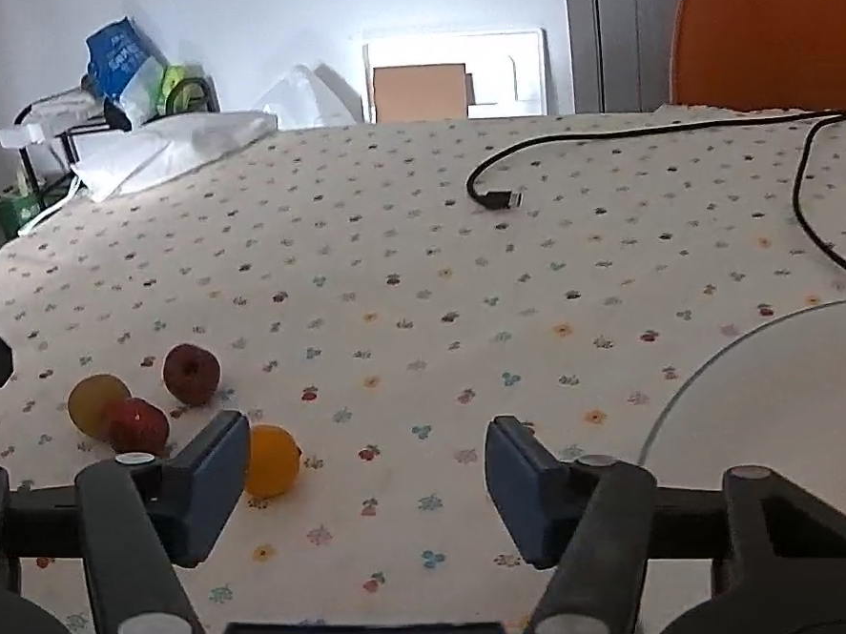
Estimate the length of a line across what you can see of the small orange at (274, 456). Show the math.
Physical size ≈ 2.4 cm
Opposite edges: (270, 497), (277, 427)
Apparent size = √((277 − 270)² + (497 − 427)²) = 70 px
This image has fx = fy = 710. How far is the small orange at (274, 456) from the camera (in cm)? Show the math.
Distance = focal length × physical size / apparent size = 710 × 2.4 / 70 = 24.3 cm
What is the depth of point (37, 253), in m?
0.46
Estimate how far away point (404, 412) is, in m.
0.26
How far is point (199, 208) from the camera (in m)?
0.47
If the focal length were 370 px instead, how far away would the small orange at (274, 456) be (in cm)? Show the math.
Distance = focal length × physical size / apparent size = 370 × 2.4 / 70 = 12.7 cm
